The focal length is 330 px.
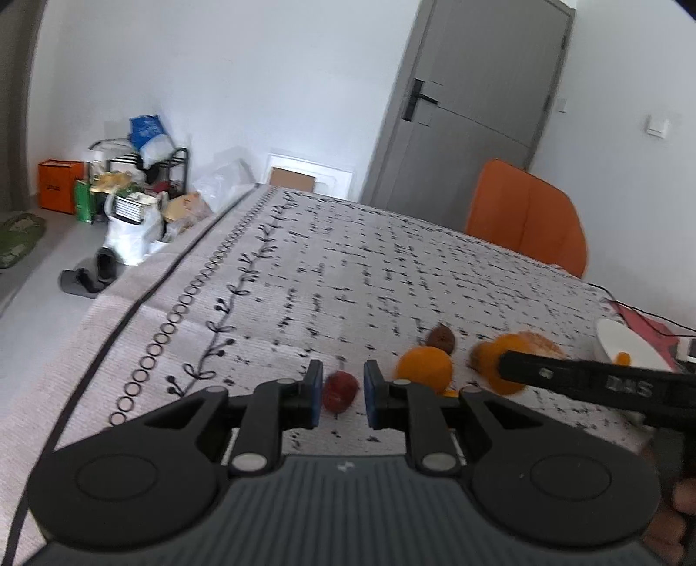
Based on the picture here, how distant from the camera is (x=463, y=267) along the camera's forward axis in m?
0.413

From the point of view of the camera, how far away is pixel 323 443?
0.161 metres

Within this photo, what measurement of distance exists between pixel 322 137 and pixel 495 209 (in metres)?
1.132

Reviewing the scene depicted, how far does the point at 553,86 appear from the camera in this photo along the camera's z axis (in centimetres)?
128.3

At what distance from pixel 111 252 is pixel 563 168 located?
229.2cm

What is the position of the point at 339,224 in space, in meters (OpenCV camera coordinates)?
(-0.007, -0.088, 0.421)

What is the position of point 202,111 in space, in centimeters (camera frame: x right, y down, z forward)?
(-78.2, -98.1, 144.9)

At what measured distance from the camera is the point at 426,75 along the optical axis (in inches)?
53.05

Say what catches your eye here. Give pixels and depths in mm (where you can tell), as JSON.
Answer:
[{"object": "patterned tablecloth", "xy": [348, 283], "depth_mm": 299}, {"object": "dark fruit", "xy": [442, 337], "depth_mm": 243}, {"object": "orange chair", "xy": [527, 222], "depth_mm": 812}, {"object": "plate", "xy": [609, 335], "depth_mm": 323}, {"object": "small orange fruit", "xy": [621, 357]}, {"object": "small red fruit", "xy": [340, 390], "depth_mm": 177}]

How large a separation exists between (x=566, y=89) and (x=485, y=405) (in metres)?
1.978

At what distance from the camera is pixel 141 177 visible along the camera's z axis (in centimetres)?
144.4

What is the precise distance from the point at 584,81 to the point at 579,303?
1505 millimetres

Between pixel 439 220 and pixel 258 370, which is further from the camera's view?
pixel 439 220

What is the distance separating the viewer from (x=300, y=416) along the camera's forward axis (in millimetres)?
95

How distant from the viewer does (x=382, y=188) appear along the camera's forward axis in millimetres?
1687

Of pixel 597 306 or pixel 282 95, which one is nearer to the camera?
pixel 597 306

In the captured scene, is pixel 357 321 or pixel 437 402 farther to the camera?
pixel 357 321

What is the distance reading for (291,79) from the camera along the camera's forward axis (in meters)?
1.383
